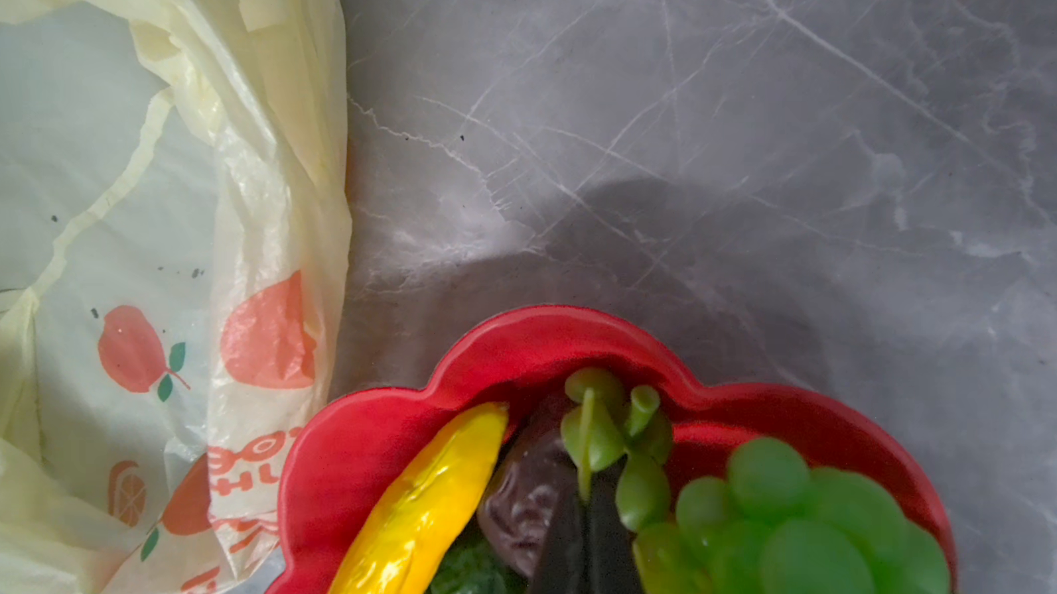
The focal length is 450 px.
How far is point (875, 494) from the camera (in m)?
0.091
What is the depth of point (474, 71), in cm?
18.2
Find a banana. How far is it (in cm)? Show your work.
Pixel: (425, 521)
Endpoints: (371, 513), (443, 558)
Apparent size = sqrt((443 - 371)**2 + (558 - 513)**2) = 85 px
Actual size ~ 2.9 cm
Distance from the camera = focal length * actual size / apparent size = 450 * 2.9 / 85 = 15.4 cm
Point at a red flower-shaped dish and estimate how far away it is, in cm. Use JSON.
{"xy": [363, 453], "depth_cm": 16.7}
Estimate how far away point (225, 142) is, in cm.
12.1
